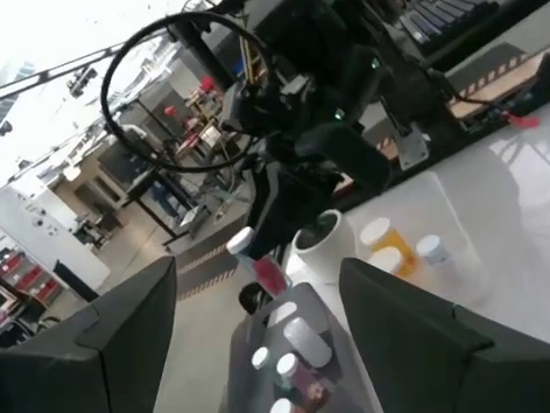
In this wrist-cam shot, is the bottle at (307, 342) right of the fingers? Yep.
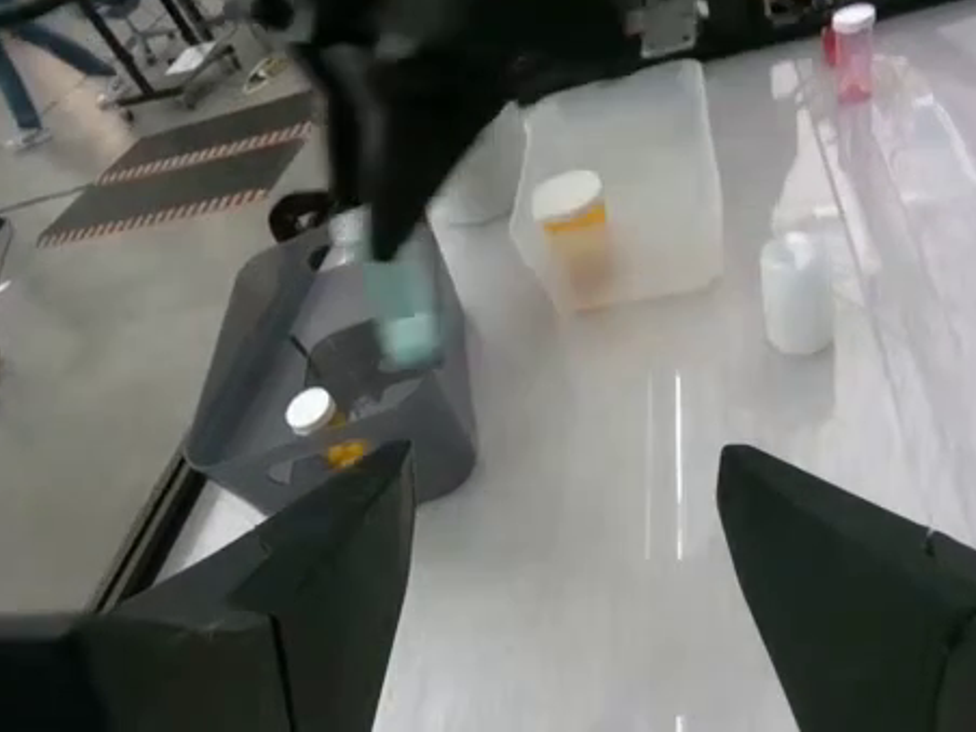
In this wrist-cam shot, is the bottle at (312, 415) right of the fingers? Nope.
